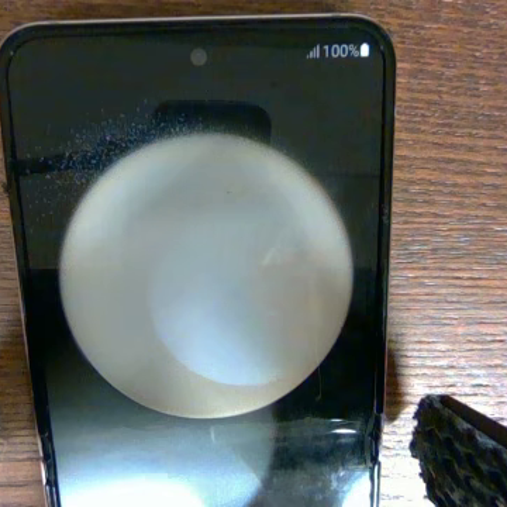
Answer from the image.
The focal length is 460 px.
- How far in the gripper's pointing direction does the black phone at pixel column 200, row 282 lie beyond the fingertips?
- 0.7 cm
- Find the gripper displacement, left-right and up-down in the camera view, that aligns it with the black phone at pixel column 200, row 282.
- left: 0.2 cm and up: 2.8 cm
